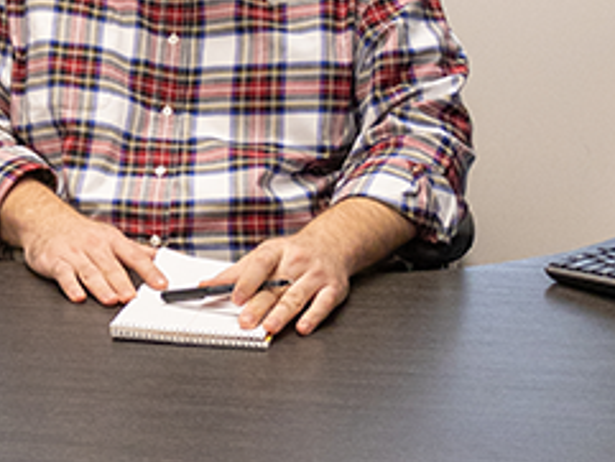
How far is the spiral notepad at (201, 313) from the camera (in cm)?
149.6
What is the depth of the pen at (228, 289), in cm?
158.4
